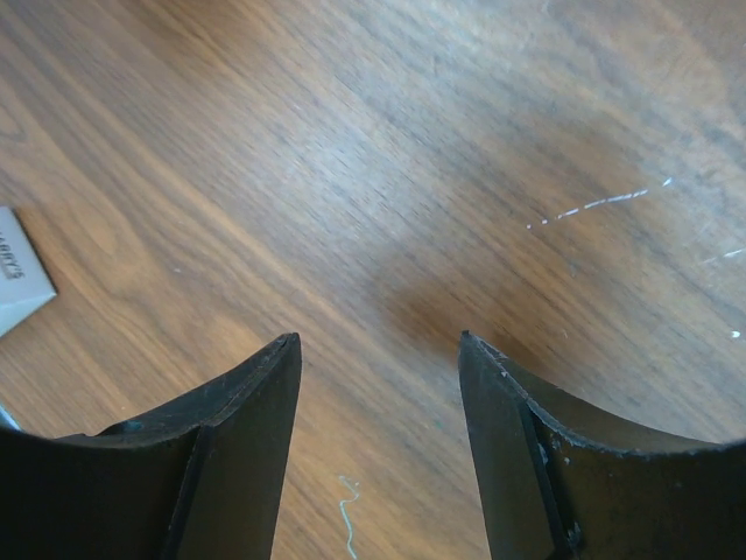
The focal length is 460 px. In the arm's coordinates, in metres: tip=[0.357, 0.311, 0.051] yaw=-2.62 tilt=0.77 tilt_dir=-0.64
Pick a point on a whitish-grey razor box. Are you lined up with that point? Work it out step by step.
Whitish-grey razor box: at (27, 288)
Spot straight below the gripper: (411, 316)
Gap right in the picture ≈ -0.213 m
Gap up in the picture ≈ -0.001 m
Picture right, in the arm's axes = (cos(yaw), sin(yaw)) = (cos(-2.62), sin(-2.62)) = (-0.867, -0.498)
Picture up, in the arm's axes = (-sin(yaw), cos(yaw)) = (0.498, -0.867)
Move = gap right * picture right + gap up * picture up = -0.213 * (-0.867, -0.498) + (-0.001) * (0.498, -0.867) = (0.184, 0.107) m
Target = tip + move = (0.357, 0.311) + (0.184, 0.107) = (0.541, 0.418) m
Length of the move = sqrt(0.184^2 + 0.107^2) = 0.213 m
Lined up (within 0.02 m)? 0.213 >= 0.02, so no
